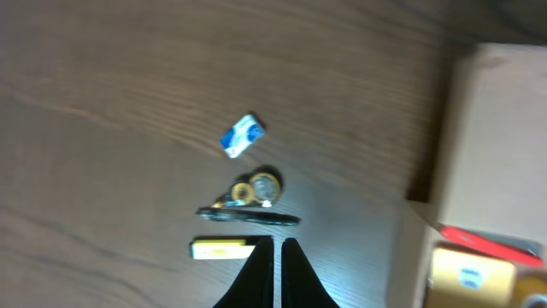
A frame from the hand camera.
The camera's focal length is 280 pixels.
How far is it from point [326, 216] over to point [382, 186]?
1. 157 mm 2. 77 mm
2
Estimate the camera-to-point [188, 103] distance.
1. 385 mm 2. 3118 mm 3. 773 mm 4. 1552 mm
1
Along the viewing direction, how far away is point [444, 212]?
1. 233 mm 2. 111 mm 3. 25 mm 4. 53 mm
1
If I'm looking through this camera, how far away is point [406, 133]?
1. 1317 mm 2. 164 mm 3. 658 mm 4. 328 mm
4
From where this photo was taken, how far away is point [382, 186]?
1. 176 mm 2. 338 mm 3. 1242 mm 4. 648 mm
2
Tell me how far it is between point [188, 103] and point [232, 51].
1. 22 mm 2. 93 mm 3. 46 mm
2
